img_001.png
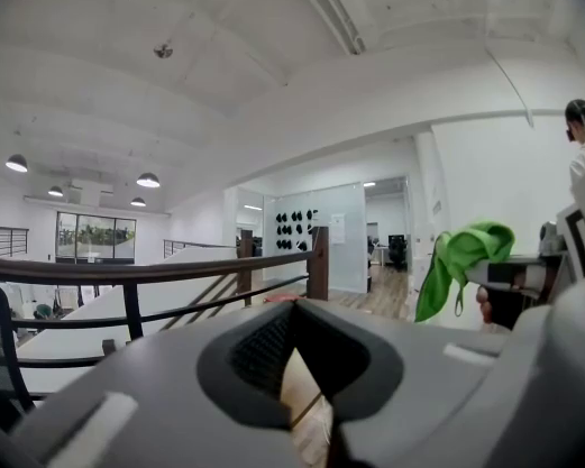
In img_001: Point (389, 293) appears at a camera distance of 3.09 m.
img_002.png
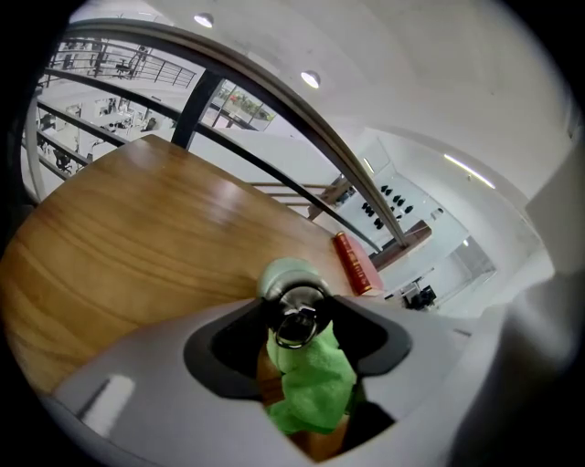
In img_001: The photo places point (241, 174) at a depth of 2.58 m.
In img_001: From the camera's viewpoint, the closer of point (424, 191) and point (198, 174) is point (424, 191).
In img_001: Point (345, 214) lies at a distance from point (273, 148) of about 2.22 m.
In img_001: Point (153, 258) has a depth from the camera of 5.16 m.
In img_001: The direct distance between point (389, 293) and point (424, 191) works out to 2.08 m.
